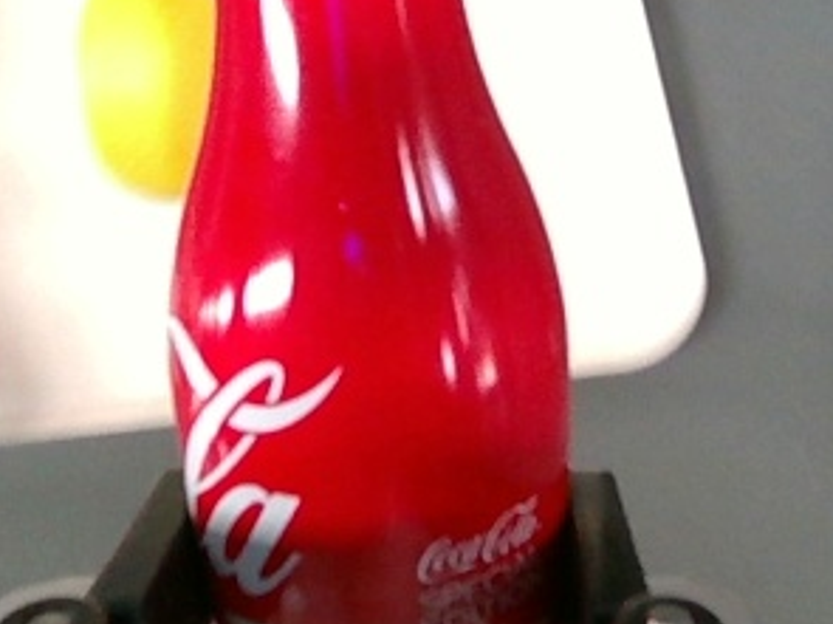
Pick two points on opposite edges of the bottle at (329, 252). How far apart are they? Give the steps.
Physical size ≈ 4.3 cm
Endpoints: (176, 262), (546, 239)
Apparent size = √((546 - 176)² + (262 - 239)²) = 371 px
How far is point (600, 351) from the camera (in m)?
0.38
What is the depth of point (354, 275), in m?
0.11
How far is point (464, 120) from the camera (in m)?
0.12
